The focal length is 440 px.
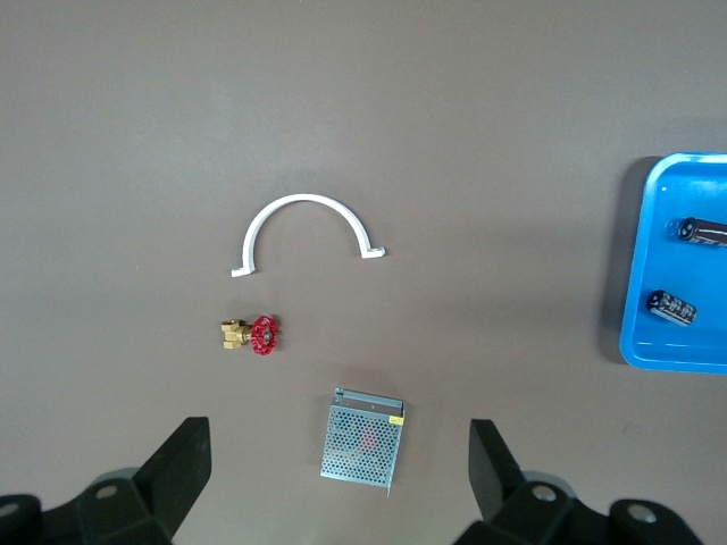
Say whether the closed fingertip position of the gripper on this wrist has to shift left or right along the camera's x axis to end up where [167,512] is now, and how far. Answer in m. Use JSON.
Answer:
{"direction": "left", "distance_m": 0.045}

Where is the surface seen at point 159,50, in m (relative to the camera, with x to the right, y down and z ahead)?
(-0.258, -0.283, 0.543)

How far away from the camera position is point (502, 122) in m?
0.53

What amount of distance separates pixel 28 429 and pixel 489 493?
0.79 metres

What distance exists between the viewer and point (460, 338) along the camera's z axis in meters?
0.59

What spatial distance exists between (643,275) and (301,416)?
0.49 meters

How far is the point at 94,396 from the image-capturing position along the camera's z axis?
648 millimetres

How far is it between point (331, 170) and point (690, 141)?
0.43 m

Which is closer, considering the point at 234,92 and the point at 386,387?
the point at 234,92

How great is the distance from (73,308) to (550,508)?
69.7 cm

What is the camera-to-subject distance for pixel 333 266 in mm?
582

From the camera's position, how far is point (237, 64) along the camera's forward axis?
1.770 ft

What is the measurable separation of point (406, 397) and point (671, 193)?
0.42 meters

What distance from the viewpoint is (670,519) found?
9.4cm

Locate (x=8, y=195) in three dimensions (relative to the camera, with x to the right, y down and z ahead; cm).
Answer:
(-48.9, -11.1, 59.5)

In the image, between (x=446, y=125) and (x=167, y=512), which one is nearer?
(x=167, y=512)

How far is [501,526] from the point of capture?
0.09 meters

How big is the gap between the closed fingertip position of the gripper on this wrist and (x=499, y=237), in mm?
447

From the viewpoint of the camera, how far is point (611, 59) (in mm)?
508

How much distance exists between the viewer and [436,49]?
0.52 metres

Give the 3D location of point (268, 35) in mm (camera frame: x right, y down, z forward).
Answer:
(-120, -293, 530)

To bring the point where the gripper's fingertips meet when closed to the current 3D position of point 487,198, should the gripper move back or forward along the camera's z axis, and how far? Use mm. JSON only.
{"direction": "forward", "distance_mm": 385}

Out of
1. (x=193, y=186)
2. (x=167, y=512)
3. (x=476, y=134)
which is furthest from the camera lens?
(x=193, y=186)

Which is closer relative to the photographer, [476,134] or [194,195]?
[476,134]

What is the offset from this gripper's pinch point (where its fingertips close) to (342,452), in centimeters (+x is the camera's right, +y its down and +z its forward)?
(-2.4, 17.9, 43.9)

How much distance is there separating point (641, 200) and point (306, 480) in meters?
0.59

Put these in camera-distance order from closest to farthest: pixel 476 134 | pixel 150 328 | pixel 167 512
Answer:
pixel 167 512, pixel 476 134, pixel 150 328
